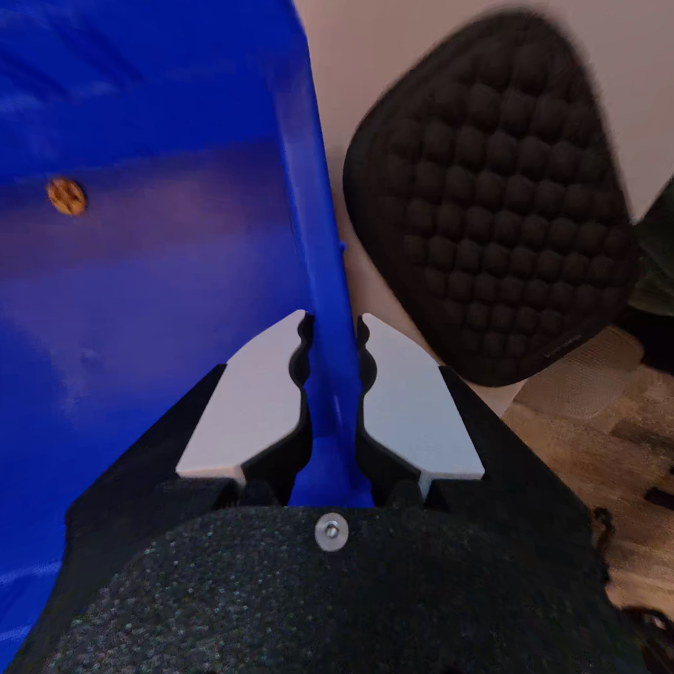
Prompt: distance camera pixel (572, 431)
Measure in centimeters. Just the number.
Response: 119.5

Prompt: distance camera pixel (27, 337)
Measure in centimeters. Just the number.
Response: 15.9

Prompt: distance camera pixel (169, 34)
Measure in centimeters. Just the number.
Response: 7.3

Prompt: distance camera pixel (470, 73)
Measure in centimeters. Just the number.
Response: 12.3

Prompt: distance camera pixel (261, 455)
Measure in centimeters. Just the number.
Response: 6.5

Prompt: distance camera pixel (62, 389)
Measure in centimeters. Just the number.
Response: 17.0

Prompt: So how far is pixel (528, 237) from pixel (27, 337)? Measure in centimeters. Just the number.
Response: 28.2

